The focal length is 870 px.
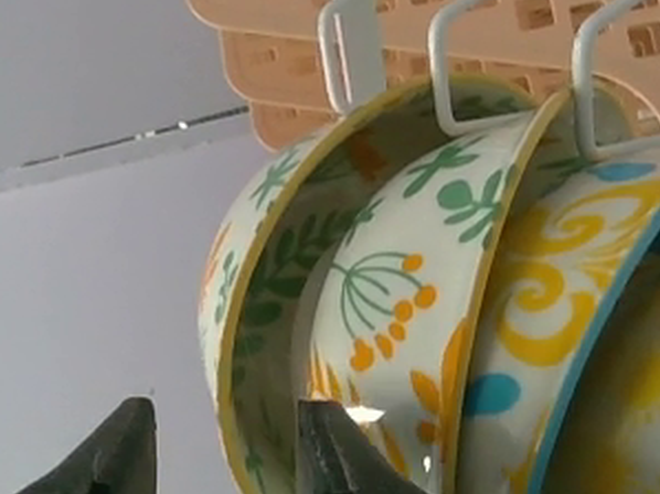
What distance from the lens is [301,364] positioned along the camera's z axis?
0.18m

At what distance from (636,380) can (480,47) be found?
0.27 metres

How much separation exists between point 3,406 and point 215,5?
445 mm

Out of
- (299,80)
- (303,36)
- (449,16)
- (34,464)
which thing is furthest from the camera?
(34,464)

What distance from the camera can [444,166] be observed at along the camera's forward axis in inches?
6.51

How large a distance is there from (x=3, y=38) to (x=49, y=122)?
5.00 inches

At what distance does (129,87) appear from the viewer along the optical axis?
2.057 ft

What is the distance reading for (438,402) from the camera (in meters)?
0.14

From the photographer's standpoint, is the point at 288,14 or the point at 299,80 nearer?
the point at 288,14

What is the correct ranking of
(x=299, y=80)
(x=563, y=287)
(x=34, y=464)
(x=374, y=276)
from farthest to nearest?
(x=34, y=464), (x=299, y=80), (x=374, y=276), (x=563, y=287)

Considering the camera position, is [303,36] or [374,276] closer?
[374,276]

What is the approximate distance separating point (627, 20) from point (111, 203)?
1.543 feet

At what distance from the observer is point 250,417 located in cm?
18.0

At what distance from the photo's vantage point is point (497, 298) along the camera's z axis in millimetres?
140

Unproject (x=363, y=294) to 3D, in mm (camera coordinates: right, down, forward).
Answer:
(6, 9, 158)

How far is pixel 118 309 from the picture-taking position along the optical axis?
0.70 meters

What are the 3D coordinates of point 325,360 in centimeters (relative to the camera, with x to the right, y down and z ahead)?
(-0.1, 2.2, 16.3)

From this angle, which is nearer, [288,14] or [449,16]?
[449,16]

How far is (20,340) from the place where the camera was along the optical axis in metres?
0.70

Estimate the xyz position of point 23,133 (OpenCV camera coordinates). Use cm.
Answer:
(-23.7, -8.7, 66.1)

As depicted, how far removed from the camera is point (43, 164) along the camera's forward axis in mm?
719

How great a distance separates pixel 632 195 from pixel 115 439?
0.273 ft

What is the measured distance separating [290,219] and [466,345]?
5.7 centimetres
